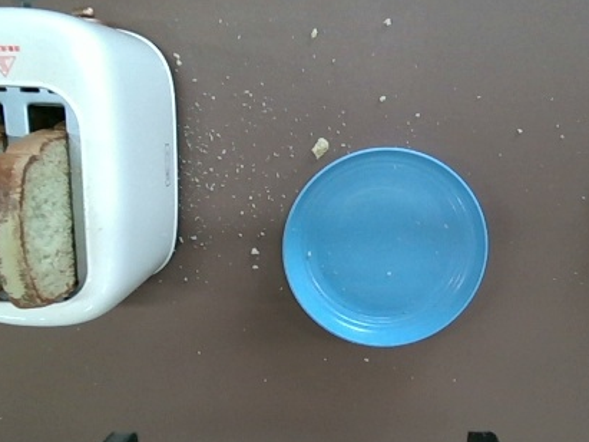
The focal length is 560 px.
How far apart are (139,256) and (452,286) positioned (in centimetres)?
29.8

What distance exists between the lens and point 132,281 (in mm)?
446

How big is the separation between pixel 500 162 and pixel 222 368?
35.5cm

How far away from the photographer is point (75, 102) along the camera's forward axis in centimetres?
38.2

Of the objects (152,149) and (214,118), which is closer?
(152,149)

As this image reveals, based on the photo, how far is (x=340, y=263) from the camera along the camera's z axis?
556 mm

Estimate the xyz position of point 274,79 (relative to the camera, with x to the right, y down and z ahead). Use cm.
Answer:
(-1.8, -13.3, 52.9)

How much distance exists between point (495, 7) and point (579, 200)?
205 mm

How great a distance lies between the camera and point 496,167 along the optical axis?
532mm

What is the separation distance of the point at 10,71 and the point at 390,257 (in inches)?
14.03

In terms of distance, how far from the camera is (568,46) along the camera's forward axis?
1.657 feet

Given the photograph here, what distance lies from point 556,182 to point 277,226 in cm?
28.1

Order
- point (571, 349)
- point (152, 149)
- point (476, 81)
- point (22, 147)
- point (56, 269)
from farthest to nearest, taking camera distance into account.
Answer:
point (571, 349) → point (476, 81) → point (152, 149) → point (56, 269) → point (22, 147)

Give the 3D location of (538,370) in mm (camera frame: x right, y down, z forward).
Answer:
(262, 161, 572)

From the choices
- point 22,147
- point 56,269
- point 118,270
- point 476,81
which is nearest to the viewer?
point 22,147

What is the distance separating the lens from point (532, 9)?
50.1 centimetres

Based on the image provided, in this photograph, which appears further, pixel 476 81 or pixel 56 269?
pixel 476 81

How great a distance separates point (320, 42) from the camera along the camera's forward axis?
1.704 feet

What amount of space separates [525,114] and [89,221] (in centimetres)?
39.8

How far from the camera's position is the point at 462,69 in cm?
51.6

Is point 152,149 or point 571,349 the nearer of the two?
point 152,149

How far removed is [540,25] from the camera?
50.3 centimetres

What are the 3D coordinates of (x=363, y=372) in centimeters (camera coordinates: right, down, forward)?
(7.4, 16.1, 58.4)
